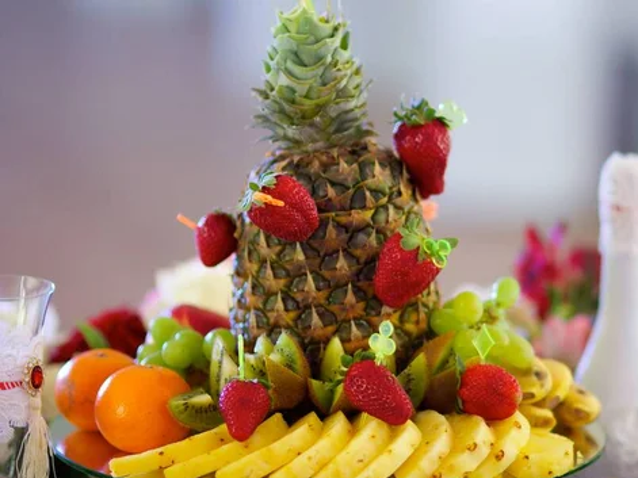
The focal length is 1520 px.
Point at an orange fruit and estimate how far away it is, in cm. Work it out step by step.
Position in the image: (140, 408)
Opposite edges: (110, 443), (174, 371)
Apparent size = √((174 − 110)² + (443 − 371)²) = 96 px
Actual size ≈ 6.7 cm
Distance = focal length × actual size / apparent size = 1520 × 6.7 / 96 = 106.1 cm
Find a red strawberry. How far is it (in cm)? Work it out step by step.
Position in the image: (424, 145)
Opposite edges: (417, 102), (431, 195)
Apparent size = √((431 − 417)² + (195 − 102)²) = 94 px
Actual size ≈ 6.9 cm
Distance = focal length × actual size / apparent size = 1520 × 6.9 / 94 = 111.6 cm
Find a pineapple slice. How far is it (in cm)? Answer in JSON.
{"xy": [225, 454], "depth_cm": 100.2}
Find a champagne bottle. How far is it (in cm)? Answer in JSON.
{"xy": [633, 344], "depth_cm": 126.0}
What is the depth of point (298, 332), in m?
1.09
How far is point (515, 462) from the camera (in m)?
1.03
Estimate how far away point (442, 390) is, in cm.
106.8
